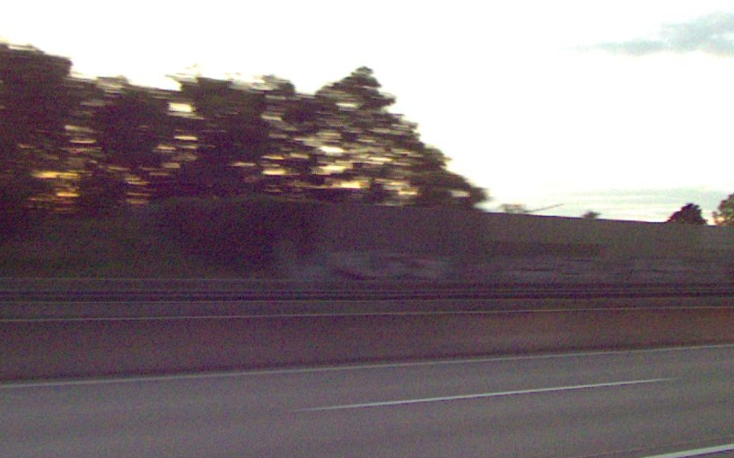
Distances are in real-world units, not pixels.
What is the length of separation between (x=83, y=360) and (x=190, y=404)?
10.9 ft

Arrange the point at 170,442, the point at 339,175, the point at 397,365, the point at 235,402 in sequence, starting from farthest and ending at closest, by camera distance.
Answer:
the point at 339,175
the point at 397,365
the point at 235,402
the point at 170,442

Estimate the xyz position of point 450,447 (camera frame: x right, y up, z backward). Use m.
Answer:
(0.73, -1.86, -7.84)

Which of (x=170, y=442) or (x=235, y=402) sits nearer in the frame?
(x=170, y=442)

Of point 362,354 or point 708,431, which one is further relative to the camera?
point 362,354

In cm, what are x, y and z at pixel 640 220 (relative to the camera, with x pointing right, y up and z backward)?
(1693, 40, -5776)

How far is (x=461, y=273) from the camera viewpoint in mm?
48081

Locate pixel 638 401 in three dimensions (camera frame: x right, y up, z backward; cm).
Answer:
(329, -205, -1114)

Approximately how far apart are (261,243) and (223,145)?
29.1ft

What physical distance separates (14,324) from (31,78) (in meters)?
33.4

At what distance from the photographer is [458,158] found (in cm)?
6372

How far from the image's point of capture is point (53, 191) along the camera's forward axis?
141ft

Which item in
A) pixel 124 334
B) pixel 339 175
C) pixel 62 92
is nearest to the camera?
pixel 124 334

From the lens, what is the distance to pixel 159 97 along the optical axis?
173 feet

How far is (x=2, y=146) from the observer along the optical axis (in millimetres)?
38479

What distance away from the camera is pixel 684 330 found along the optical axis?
2155cm

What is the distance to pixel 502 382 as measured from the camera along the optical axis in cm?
1278

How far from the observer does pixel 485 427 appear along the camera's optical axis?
29.3 feet

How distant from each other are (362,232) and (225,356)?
3013 cm

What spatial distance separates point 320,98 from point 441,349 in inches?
1455

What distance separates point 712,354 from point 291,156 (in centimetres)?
3572

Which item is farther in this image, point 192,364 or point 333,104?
point 333,104

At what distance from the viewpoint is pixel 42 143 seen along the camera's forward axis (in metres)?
42.2
